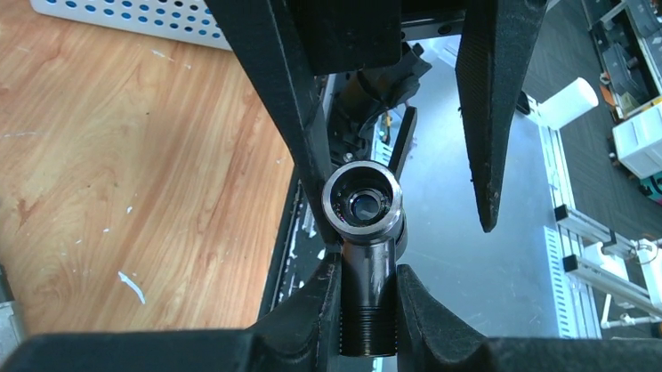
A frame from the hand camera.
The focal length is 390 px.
Input: Identify whether the white perforated basket seen at (178, 20) is left or right of the gripper in the image.
Output: left
Input: What's the z-distance of the white perforated basket seen at (178, 20) from the camera? Use m.
Output: 0.412
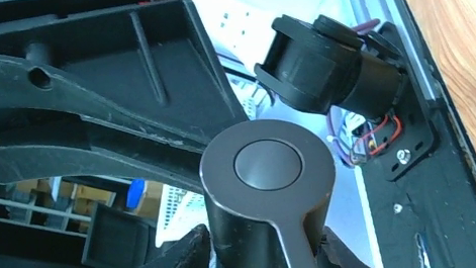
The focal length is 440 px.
Input: What's the z-distance of the long silvery lever handle seen at (268, 170) from the camera? Use m.
Output: 0.103
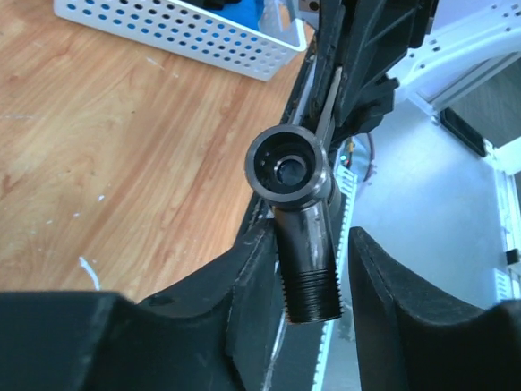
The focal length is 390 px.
Input: What's the z-distance of the white perforated basket seen at (101, 1) from the camera? Use m.
Output: 0.404
